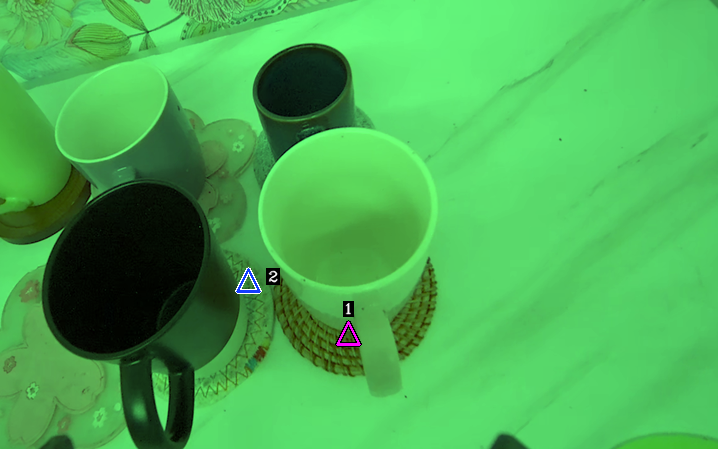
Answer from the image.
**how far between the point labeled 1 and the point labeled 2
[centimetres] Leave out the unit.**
8.0

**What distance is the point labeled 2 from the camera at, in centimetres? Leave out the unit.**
29.0

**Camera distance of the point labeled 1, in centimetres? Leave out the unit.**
26.8

